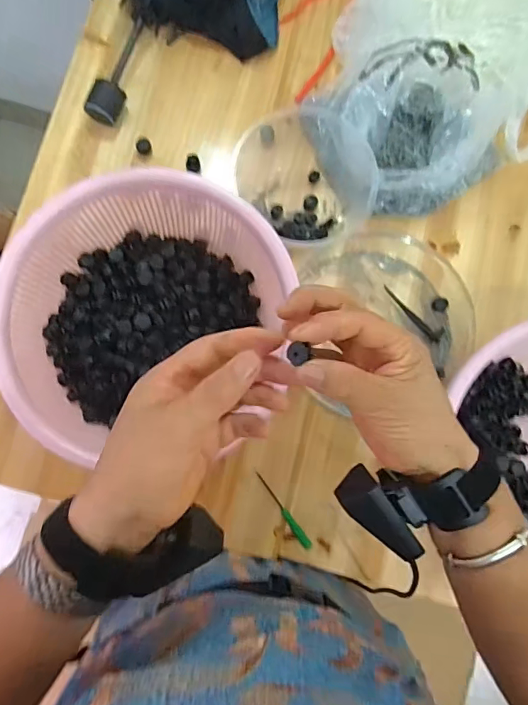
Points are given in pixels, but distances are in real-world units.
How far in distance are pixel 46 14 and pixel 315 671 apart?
5.019ft

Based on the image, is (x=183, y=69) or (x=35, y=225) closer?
(x=35, y=225)

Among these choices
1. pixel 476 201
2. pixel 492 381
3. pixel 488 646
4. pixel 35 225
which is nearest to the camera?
pixel 488 646

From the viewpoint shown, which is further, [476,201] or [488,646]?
[476,201]

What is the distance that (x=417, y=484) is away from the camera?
32.3 cm

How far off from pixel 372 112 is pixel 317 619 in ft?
1.58

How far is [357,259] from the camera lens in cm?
56.1

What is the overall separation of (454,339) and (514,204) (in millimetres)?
183

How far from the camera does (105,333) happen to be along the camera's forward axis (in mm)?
491

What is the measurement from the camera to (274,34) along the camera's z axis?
1.941ft

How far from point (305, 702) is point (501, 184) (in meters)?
0.57

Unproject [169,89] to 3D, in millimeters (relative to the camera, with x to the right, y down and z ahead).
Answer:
(-114, -316, 590)

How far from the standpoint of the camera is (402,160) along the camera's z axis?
570 millimetres

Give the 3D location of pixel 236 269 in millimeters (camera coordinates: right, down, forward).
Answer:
(-30, -91, 542)

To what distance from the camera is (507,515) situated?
30.2 cm

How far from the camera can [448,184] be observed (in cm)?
53.6

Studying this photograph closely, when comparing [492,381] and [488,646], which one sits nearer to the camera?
[488,646]

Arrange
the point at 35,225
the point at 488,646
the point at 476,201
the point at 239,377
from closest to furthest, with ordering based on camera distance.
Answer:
the point at 239,377 → the point at 488,646 → the point at 35,225 → the point at 476,201

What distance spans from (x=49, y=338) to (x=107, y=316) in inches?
2.57

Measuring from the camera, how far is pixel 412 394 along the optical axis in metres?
0.29

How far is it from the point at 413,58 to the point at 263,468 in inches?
18.06

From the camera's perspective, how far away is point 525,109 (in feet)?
1.75

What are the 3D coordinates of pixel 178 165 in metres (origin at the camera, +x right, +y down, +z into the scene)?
(-0.100, -0.219, 0.577)
